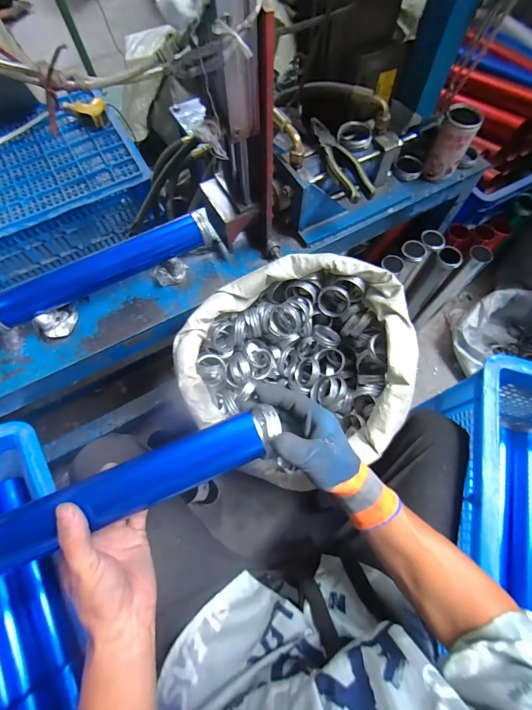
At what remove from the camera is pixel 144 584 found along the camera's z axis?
303 millimetres

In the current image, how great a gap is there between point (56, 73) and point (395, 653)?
650 mm

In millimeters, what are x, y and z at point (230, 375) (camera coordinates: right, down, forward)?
(-69, 40, 605)

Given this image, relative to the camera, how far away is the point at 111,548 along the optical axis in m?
0.314

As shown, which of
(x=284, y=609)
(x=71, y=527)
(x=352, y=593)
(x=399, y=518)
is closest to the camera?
(x=71, y=527)

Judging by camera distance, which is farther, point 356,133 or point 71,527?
point 356,133

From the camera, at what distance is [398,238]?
914 millimetres

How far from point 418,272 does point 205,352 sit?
0.596 meters

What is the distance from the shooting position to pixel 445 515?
465 mm

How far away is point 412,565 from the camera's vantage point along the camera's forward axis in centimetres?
33.2

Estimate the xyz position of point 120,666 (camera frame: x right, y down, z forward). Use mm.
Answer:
(-122, 261, 264)

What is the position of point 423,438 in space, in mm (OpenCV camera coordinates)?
(257, 136, 511)

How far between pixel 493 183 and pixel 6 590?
1.377 metres

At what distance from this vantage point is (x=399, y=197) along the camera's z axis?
621mm

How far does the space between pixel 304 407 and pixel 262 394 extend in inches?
1.89

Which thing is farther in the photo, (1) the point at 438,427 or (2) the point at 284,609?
(1) the point at 438,427

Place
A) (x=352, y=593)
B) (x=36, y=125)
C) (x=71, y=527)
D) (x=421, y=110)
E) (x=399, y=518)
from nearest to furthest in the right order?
(x=71, y=527) → (x=399, y=518) → (x=352, y=593) → (x=421, y=110) → (x=36, y=125)

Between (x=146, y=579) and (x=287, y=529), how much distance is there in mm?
607

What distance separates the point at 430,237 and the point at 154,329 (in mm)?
692

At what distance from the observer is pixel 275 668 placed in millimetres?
350

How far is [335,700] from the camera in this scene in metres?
0.253

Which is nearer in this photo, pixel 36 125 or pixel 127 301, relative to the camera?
pixel 127 301

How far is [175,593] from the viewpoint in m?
0.432
